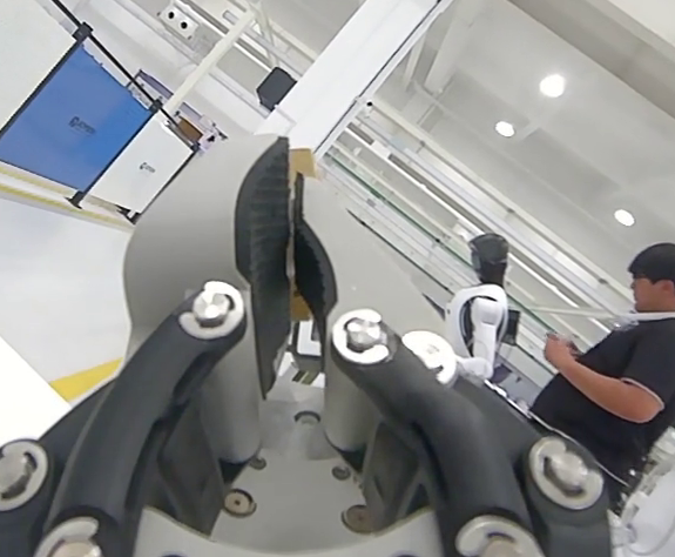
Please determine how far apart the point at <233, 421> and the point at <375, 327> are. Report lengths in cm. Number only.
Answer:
3.5
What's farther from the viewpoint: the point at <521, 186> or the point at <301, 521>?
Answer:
point at <521, 186>
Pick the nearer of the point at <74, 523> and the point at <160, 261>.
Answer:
point at <74, 523>
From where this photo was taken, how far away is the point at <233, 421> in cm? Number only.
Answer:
11.6
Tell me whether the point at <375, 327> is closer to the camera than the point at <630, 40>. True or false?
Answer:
true
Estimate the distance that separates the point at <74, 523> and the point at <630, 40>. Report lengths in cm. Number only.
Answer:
680.0
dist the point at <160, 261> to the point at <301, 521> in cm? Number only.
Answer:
5.9
